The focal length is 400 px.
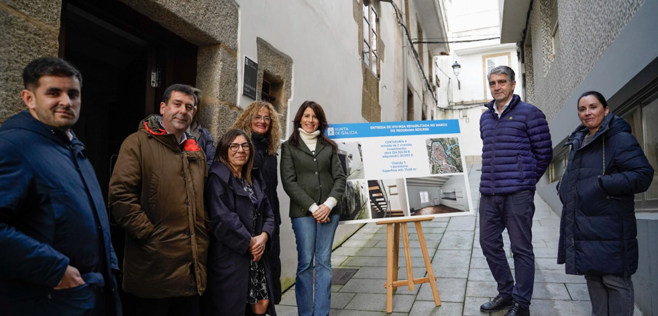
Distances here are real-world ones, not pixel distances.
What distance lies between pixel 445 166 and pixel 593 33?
2091mm

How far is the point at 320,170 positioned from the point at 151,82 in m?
1.45

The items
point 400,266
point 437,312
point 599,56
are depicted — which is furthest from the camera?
point 400,266

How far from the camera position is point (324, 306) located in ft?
9.51

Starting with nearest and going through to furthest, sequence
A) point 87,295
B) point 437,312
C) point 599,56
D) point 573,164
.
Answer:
point 87,295 < point 573,164 < point 437,312 < point 599,56

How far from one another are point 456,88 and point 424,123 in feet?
65.4

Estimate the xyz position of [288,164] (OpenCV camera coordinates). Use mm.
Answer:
(-302, 45, 2967)

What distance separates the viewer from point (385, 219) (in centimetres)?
333

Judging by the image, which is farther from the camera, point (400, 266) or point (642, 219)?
point (400, 266)

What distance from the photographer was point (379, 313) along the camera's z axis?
3.19 metres

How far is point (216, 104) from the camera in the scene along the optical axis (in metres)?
3.05

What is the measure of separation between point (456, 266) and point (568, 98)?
9.57ft

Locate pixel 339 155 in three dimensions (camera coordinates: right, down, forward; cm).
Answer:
(9, -2, 330)

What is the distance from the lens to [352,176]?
336 centimetres

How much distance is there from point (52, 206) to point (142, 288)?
2.61 ft

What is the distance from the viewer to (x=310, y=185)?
2.95 meters

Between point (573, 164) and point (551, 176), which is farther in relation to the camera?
point (551, 176)

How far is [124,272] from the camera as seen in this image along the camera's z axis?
196cm

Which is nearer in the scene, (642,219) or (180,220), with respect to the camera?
(180,220)

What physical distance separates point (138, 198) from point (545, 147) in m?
2.72

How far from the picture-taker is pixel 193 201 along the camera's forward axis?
211 cm

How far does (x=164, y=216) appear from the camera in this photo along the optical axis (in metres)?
2.01

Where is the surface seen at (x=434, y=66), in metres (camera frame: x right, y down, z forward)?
(4.74, -4.14, 18.08)
